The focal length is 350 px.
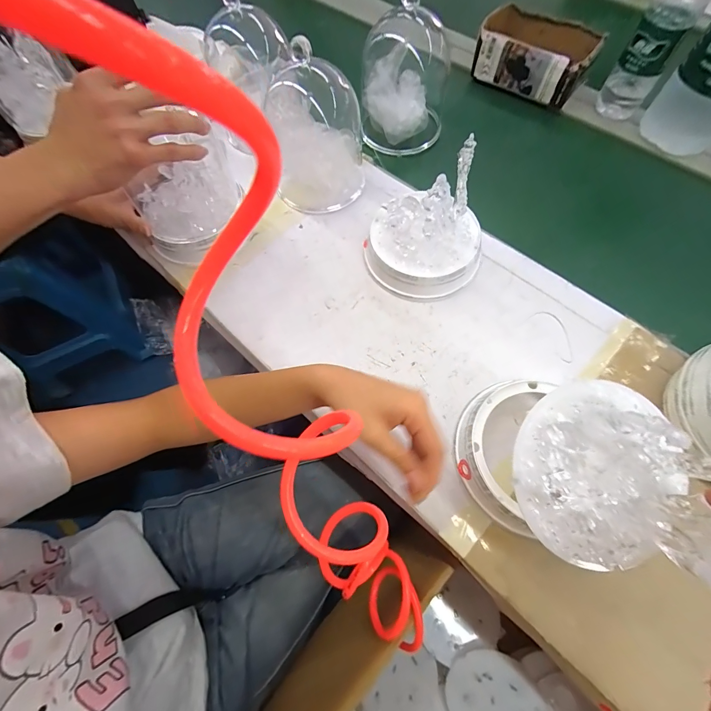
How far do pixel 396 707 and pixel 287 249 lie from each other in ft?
2.244

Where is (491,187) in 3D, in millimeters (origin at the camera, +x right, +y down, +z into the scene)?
(279, -346, 710)

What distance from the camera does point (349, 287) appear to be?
45.0 centimetres

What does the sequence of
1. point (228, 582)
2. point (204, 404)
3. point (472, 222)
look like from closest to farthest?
point (204, 404) → point (472, 222) → point (228, 582)

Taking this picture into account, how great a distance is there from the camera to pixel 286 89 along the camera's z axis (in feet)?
1.314

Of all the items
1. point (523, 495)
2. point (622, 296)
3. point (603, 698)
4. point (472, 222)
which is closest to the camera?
point (523, 495)

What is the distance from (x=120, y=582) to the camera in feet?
1.323

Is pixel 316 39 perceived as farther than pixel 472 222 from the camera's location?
Yes

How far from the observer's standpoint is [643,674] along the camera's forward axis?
0.923 ft

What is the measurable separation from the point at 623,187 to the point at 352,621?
788 mm

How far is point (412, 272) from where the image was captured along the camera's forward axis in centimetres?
40.9

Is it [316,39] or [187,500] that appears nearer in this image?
[187,500]

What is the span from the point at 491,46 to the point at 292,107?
384 millimetres

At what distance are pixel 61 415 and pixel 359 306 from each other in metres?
0.311

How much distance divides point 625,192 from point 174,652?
36.27 inches

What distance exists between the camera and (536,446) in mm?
245

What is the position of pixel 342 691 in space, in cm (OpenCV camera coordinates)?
(-1.4, 34.3, 35.2)

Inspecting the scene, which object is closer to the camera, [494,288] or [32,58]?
[494,288]

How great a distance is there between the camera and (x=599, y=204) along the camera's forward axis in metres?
0.623

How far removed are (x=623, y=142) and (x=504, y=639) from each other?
81.2 cm

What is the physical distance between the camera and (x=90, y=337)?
106.5 cm

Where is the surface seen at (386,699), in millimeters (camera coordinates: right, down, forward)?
(47, 517, 520)

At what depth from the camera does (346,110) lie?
16.90 inches
